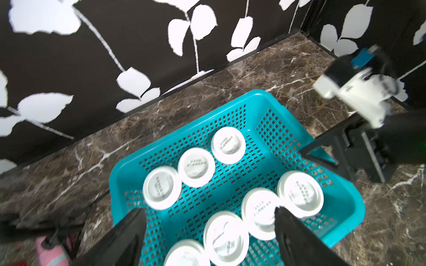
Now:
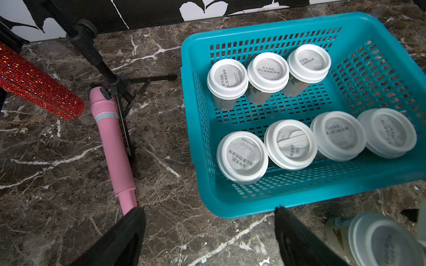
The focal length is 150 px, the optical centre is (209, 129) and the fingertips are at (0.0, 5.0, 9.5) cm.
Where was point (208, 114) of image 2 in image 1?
[158, 214]
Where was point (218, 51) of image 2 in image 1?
[148, 161]
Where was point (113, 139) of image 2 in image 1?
out of view
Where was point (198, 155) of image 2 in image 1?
out of view
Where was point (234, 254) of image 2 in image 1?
out of view
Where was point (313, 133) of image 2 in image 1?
[242, 220]
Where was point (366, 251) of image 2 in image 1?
out of view
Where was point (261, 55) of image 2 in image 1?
[185, 152]
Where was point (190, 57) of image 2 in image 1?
[120, 184]
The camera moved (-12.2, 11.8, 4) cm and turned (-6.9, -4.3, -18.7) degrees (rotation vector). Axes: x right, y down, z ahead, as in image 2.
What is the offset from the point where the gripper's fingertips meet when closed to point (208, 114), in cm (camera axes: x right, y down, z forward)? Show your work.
In image 1: (158, 214)
Lens distortion: small, but non-square pixels can throw off triangulation
Depth by eye ~ 29.9 cm
Right of the camera ~ -0.2 cm
Down from the camera ~ -2.8 cm
From the fingertips = (right, down, depth) - fingertips = (-0.2, -2.8, 29.9) - (0.0, 5.0, 9.5) = (-0.2, -7.8, 20.4) cm
Between the fingers? no
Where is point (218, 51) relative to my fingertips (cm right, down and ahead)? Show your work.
In image 1: (148, 161)
Lens distortion: small, but non-square pixels can throw off triangulation
Depth by eye ~ 27.1 cm
Right of the camera ~ 1.7 cm
Down from the camera ~ -13.1 cm
From the fingertips = (right, down, depth) - fingertips = (1.7, -13.1, 27.1) - (0.0, 5.0, 9.5) = (1.7, -18.1, 17.6) cm
Between the fingers? no
